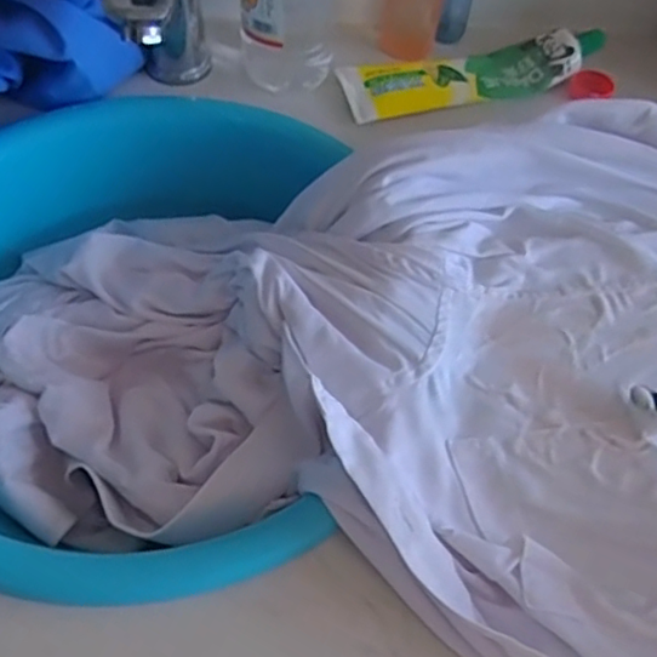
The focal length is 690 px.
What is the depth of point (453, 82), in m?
0.507
